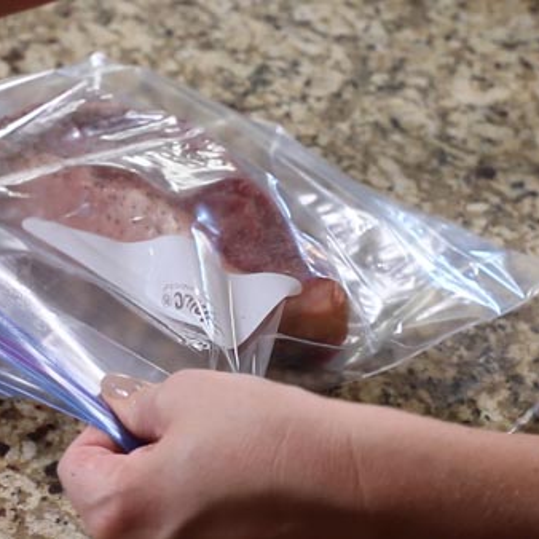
**need distance the white paper insert located at (176,278) to the plastic zipper bag located at (114,241)
Use cm. No need to be exact.**
approx 3cm

**Estimate the distance from the camera to the plastic zipper bag located at (114,241). Use cm. No need to be exact.**
64cm from the camera.

**Let me know the depth of the white paper insert located at (176,278). Use cm. No need to be exact.**
Roughly 63cm.

**The spot at (214,340) — depth? Use cm. No need to be exact.**
Approximately 61cm.

**the raw steak located at (157,203) further than 33cm from cam
Write 1 for yes and 0 for no.**
1

**does the spot at (377,145) sit closer to the lens than the spot at (121,391) does
Write 1 for yes and 0 for no.**
0

**Say the depth of the spot at (78,120). Use cm. No need to be exact.**
Roughly 70cm from the viewpoint.

**What's the 3D distance the raw steak located at (157,203) to the spot at (214,340)? Use cm. No need to be exact.**
They're about 7cm apart.

